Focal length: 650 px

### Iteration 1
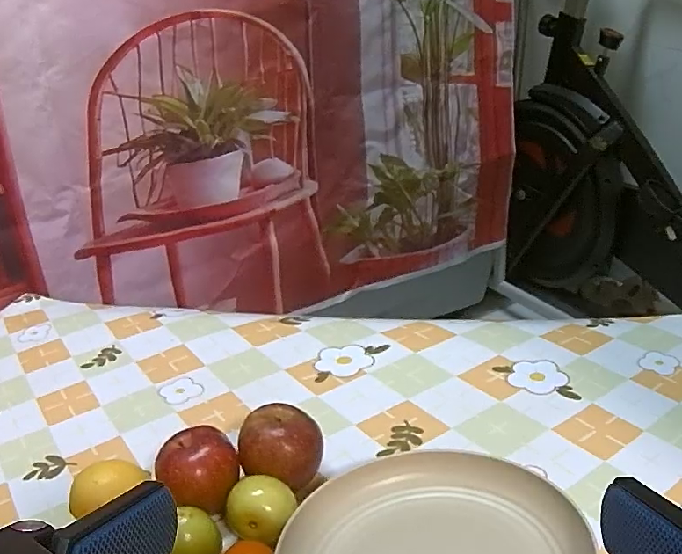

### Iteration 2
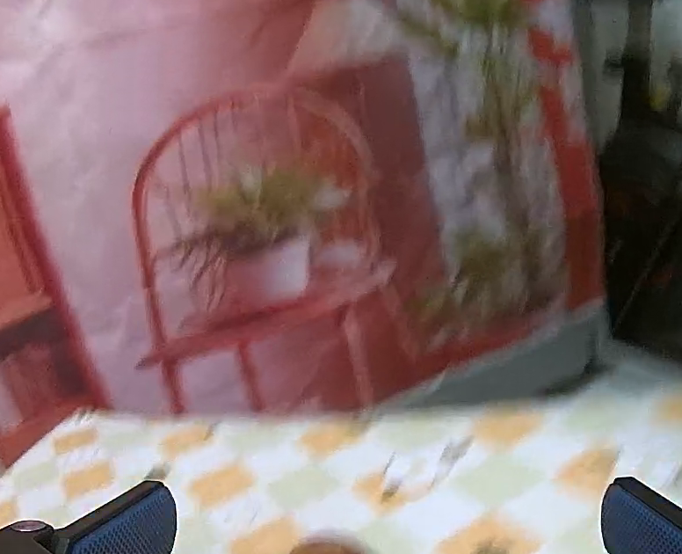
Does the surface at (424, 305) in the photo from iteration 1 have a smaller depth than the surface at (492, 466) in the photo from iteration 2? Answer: no
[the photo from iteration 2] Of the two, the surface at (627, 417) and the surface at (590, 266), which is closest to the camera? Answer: surface at (627, 417)
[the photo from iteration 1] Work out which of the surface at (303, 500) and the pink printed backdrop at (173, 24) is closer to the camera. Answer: surface at (303, 500)
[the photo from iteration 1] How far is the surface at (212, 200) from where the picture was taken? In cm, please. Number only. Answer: 113.4
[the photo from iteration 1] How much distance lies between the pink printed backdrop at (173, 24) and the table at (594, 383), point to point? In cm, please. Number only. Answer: 83.1
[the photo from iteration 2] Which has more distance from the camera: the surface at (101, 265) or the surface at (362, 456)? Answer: surface at (101, 265)
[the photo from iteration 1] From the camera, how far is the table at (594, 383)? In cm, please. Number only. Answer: 55.3
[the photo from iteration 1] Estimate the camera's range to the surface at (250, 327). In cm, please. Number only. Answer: 69.9
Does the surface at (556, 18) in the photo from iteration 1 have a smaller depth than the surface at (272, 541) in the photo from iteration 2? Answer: no
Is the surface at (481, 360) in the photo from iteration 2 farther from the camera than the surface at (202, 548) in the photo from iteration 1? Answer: yes
